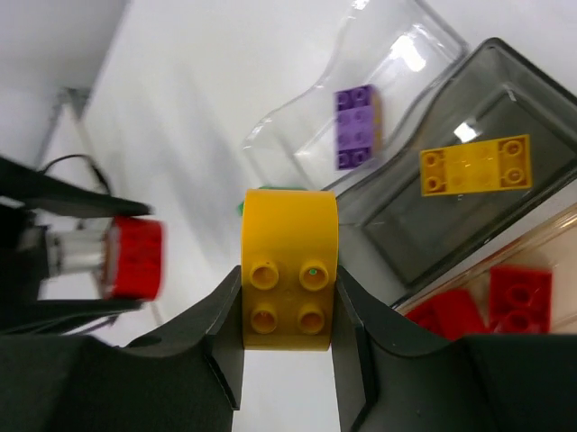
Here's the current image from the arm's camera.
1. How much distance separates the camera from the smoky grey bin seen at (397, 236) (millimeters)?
281 millimeters
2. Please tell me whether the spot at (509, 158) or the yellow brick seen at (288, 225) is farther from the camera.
the spot at (509, 158)
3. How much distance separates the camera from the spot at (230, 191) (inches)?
15.6 inches
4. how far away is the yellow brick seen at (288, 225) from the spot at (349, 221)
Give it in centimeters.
19.8 centimeters
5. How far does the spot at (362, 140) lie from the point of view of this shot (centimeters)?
26.9 centimeters
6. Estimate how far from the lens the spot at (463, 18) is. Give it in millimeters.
245 millimeters
